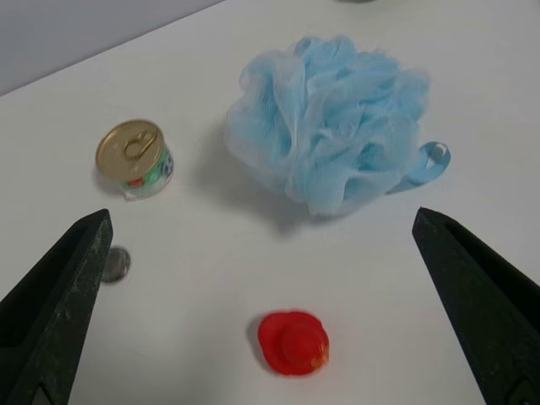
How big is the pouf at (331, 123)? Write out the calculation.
Real size ~ 13.3 cm
Edges: (236, 158), (430, 89)
Apparent size = sqrt((430 - 236)**2 + (158 - 89)**2) = 206 px
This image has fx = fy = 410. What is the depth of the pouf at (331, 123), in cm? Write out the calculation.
Distance from the camera = focal length * real size / apparent size = 410 * 13.3 / 206 = 26.5 cm
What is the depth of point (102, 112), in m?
0.452
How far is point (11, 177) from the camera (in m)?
0.443
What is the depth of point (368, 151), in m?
0.265
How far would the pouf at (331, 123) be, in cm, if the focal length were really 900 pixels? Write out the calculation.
Distance from the camera = focal length * real size / apparent size = 900 * 13.3 / 206 = 58.1 cm
